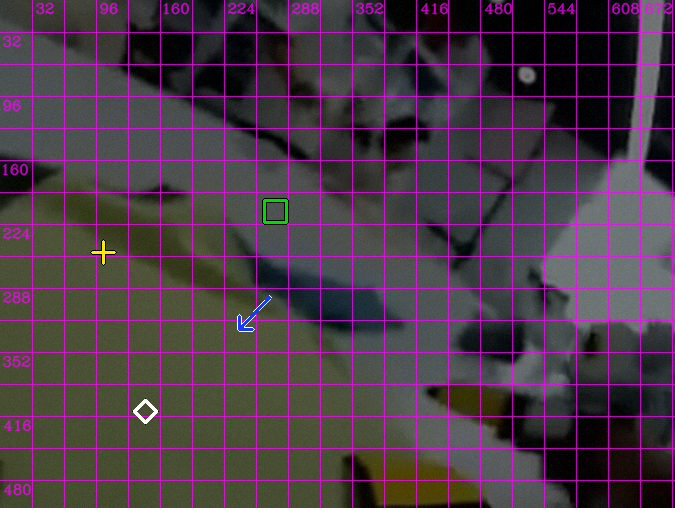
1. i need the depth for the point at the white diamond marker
Looks like 256 millimeters.
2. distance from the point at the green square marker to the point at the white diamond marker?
Around 686 millimeters.
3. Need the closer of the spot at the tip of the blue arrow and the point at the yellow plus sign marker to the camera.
The point at the yellow plus sign marker, by the look of it.
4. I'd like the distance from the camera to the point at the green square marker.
I'd say 925 millimeters.
